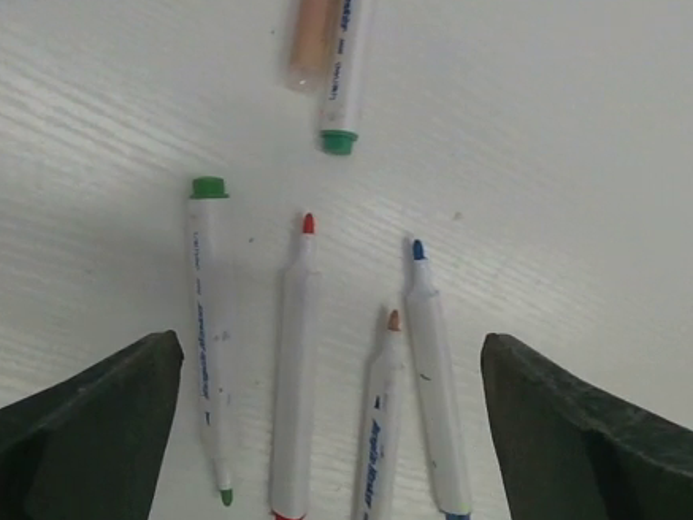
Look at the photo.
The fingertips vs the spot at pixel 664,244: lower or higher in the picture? Lower.
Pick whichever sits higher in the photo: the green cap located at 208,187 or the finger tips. The green cap located at 208,187.
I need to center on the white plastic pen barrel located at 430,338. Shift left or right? Right.
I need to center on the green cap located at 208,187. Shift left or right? Left.
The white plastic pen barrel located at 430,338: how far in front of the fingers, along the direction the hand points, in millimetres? ~46 mm.
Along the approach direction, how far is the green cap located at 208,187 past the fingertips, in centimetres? ~6.7 cm.
